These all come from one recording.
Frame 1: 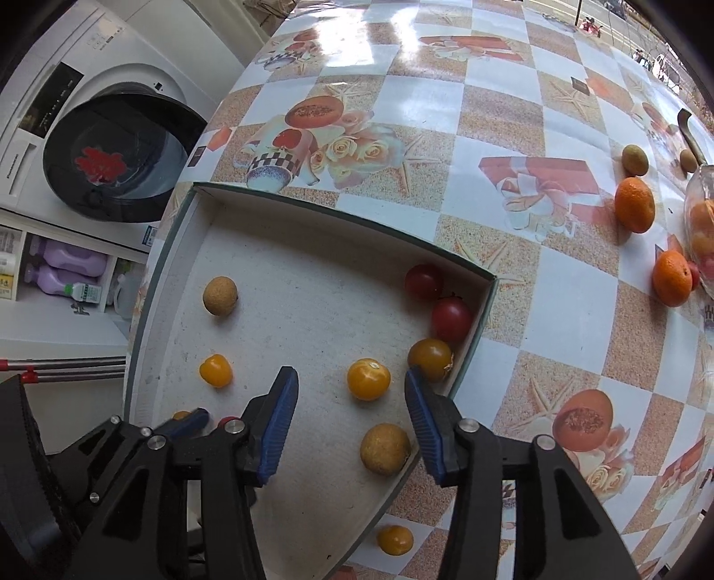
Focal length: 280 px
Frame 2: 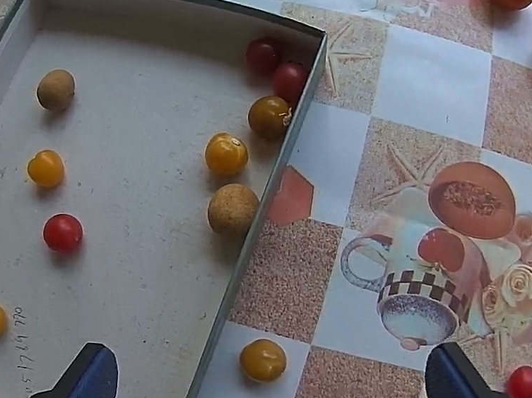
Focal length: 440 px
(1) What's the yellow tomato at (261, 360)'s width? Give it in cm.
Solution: 2.4
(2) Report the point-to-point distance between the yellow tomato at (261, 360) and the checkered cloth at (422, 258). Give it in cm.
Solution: 9.9
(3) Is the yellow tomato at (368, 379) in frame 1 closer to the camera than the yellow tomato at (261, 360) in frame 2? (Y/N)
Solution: Y
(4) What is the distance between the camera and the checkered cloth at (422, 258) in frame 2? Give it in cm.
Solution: 22.1
